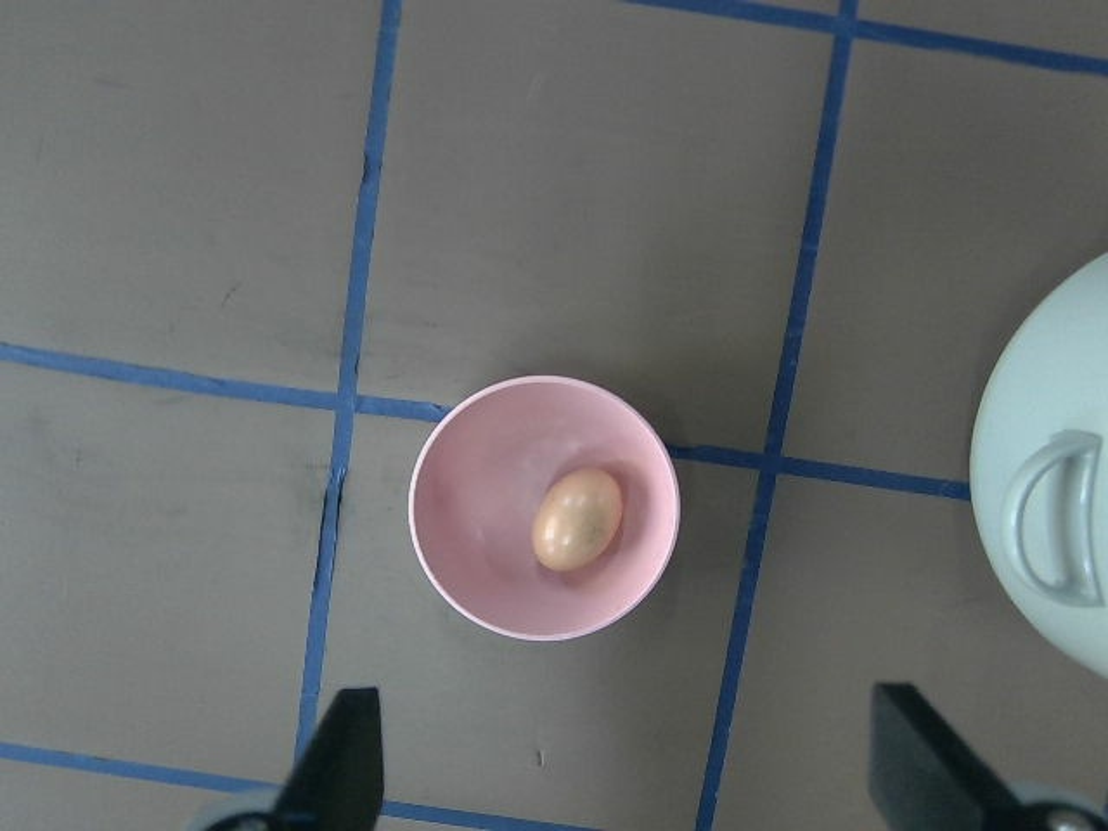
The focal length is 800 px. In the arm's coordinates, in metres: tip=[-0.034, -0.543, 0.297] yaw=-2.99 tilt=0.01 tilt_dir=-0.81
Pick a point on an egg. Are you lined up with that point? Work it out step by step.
Egg: at (579, 518)
Going straight down, the gripper lands at: (586, 480)
Gap right in the image ≈ -0.004 m
Gap up in the image ≈ -0.019 m
Image right, in the arm's axes = (cos(yaw), sin(yaw)) = (cos(-2.99), sin(-2.99)) = (-0.989, -0.151)
Image up, in the arm's axes = (-sin(yaw), cos(yaw)) = (0.151, -0.989)
Move = gap right × image right + gap up × image up = -0.004 × (-0.989, -0.151) + (-0.019) × (0.151, -0.989) = (0.001, 0.019) m
Goal = tip + move = (-0.034, -0.543) + (0.001, 0.019) = (-0.033, -0.524) m
Distance to move = √(0.001² + 0.019²) = 0.019 m
Lined up (within 0.02 m)? 0.019 < 0.02, so yes
